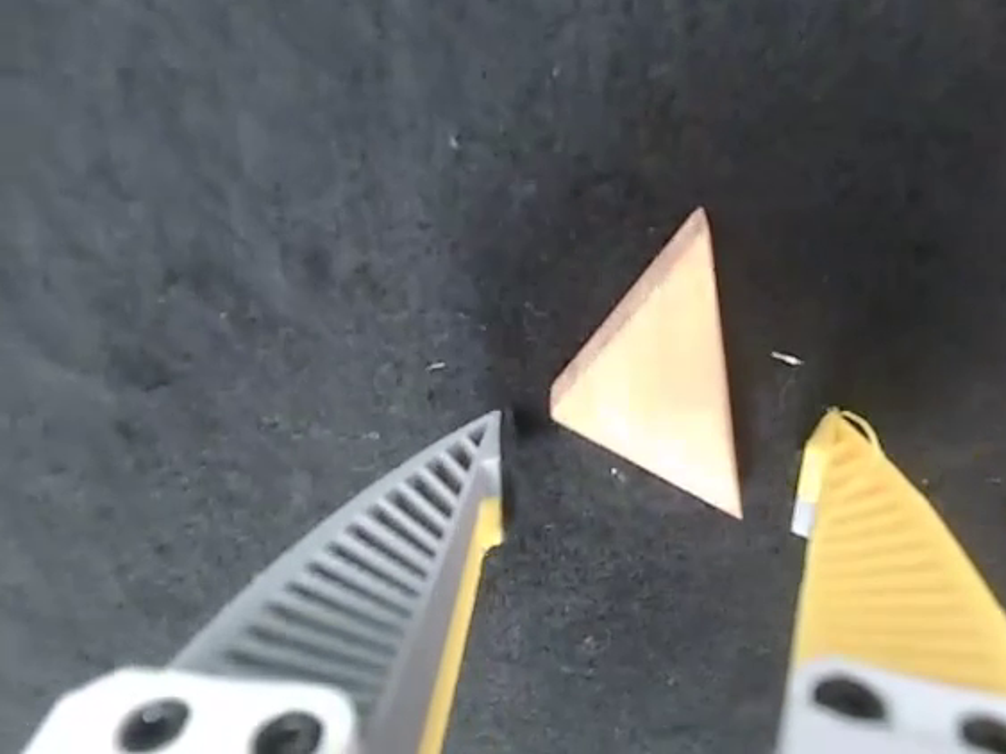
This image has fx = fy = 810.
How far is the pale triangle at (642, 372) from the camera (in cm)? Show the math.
Actual size ≈ 2.3 cm
Endpoints: (555, 382), (723, 363)
Size in the image = √((723 − 555)² + (382 − 363)²) = 169 px
Depth = focal length × actual size / size in the image = 810 × 2.3 / 169 = 11.0 cm
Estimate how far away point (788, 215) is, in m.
0.103
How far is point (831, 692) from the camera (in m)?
0.074
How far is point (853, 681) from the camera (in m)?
0.074
